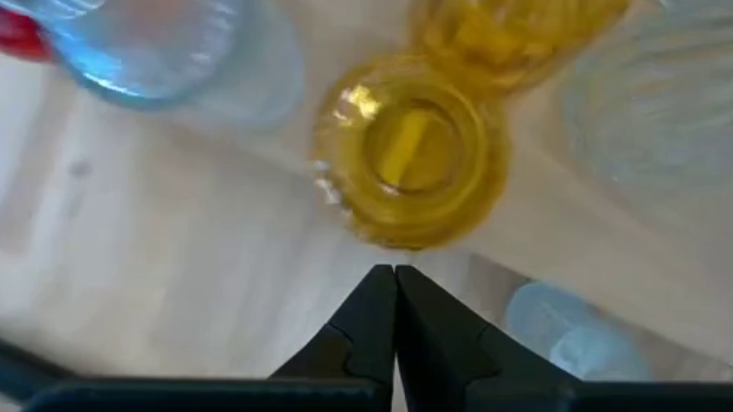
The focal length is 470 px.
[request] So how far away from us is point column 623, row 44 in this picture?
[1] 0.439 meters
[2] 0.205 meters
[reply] 2
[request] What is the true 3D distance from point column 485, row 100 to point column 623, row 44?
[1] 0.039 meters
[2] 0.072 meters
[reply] 2
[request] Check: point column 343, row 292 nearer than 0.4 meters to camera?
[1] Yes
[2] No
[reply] 1
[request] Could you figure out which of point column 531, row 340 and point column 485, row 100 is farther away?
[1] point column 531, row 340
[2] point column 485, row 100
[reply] 1
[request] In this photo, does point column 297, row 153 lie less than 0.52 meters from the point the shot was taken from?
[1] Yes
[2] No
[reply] 1
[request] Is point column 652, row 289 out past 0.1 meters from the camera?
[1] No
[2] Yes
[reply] 2
